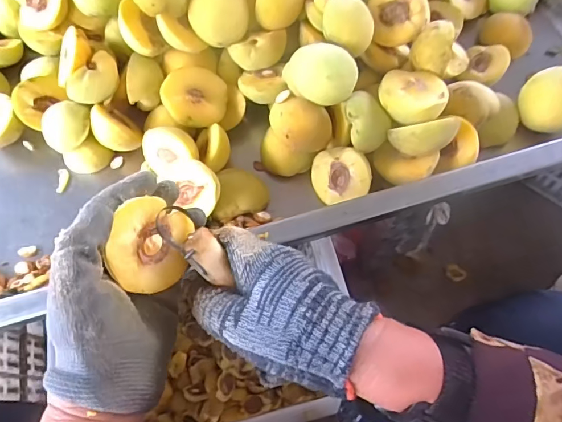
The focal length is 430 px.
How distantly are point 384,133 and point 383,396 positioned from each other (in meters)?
0.24

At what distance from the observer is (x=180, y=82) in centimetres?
42.4

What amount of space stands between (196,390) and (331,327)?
17.77 inches

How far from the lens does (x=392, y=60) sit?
440 mm

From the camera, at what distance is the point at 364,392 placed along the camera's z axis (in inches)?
9.69

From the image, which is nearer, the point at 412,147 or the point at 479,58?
the point at 412,147

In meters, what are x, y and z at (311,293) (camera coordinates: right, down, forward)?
(0.018, 0.049, 0.257)

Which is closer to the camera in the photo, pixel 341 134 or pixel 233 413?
pixel 341 134

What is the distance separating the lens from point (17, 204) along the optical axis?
1.444ft

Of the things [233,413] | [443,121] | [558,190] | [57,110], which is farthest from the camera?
[558,190]

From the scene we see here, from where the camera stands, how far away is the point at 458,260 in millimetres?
870

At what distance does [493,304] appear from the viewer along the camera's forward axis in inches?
14.88

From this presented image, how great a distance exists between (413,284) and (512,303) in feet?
1.48

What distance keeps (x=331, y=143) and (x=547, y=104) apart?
21.8 cm

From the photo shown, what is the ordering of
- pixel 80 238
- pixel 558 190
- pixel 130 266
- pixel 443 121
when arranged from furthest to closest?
1. pixel 558 190
2. pixel 443 121
3. pixel 130 266
4. pixel 80 238

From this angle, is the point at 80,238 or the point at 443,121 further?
the point at 443,121

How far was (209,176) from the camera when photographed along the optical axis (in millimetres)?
389

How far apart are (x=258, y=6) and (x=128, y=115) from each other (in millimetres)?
180

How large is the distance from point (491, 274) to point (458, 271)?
0.12 m

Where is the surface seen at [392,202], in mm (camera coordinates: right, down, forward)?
(96, -7, 375)

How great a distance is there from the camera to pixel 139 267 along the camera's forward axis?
274 millimetres

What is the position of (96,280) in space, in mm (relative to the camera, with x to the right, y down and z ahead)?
(-105, 40, 243)

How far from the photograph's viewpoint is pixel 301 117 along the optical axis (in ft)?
1.30
